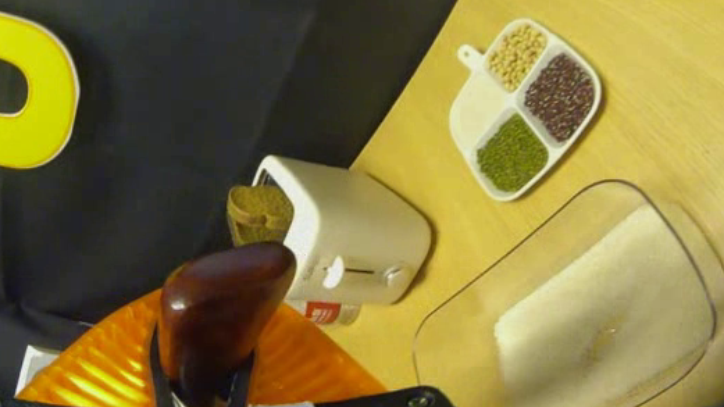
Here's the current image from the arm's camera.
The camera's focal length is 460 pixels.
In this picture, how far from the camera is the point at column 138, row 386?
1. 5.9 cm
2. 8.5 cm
2
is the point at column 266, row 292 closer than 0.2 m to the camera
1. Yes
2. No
1
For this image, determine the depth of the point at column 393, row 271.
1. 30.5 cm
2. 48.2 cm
2
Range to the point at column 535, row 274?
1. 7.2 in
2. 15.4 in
2
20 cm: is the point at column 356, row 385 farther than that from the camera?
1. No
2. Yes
1
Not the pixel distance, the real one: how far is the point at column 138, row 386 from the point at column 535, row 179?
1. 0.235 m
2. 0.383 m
2
